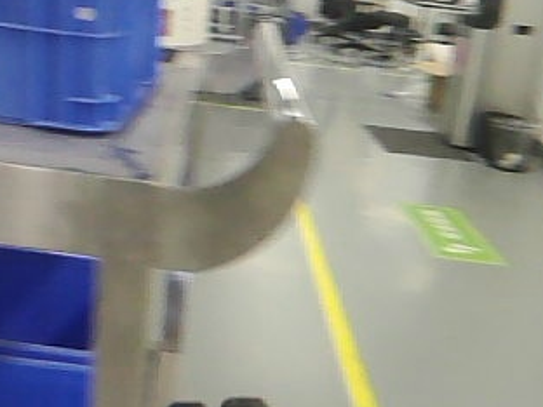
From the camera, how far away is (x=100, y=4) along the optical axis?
27.03 inches

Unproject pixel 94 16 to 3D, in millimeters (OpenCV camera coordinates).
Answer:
(-140, -149, 686)

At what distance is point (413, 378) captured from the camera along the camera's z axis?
7.345ft

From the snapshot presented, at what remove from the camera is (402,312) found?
8.767ft

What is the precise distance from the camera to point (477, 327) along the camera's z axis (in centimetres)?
263.5

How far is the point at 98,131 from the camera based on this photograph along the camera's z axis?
0.67 meters

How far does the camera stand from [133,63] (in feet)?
2.51

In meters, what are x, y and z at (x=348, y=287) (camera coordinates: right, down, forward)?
(0.254, 0.277, 2.805)

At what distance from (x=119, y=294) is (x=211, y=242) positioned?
0.240 feet

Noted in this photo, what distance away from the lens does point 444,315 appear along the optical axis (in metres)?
2.69

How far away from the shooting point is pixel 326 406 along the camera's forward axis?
2.03 meters

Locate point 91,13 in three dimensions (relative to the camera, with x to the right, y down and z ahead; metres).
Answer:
(-0.143, -0.151, 0.684)

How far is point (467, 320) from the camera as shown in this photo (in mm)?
2671
